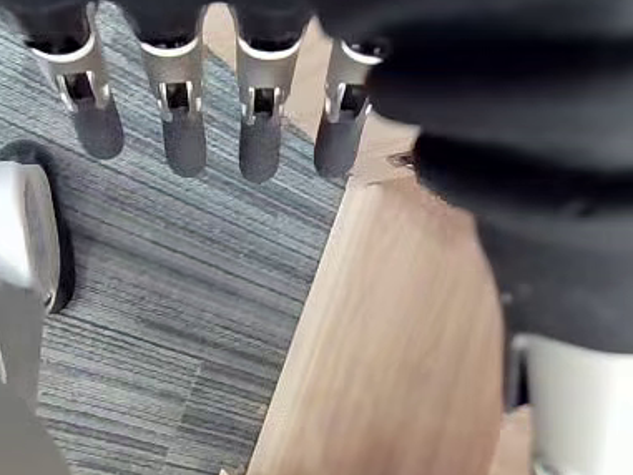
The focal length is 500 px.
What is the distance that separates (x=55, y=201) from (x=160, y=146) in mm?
139

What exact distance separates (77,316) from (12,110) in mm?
237

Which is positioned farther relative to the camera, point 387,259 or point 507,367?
point 387,259

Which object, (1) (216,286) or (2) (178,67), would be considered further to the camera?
(1) (216,286)

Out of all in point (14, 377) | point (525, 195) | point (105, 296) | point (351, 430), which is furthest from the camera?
point (351, 430)

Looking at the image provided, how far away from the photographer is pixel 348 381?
0.66 metres

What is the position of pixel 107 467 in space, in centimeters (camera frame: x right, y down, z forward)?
(-24.8, 27.4, 56.2)

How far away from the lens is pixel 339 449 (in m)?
0.65

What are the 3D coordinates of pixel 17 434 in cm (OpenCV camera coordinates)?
(-6.9, 4.6, 10.8)

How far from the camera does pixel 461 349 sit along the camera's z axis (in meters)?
0.75

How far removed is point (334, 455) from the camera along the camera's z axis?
64.7 cm

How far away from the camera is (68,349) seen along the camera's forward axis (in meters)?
0.54

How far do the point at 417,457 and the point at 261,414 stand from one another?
0.23 meters

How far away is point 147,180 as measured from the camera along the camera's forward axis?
58.9 cm

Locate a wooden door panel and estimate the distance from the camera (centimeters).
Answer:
(401, 394), 70.0 centimeters

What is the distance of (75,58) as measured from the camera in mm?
113

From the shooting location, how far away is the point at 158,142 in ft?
1.96

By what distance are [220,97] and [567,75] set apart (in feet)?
2.07
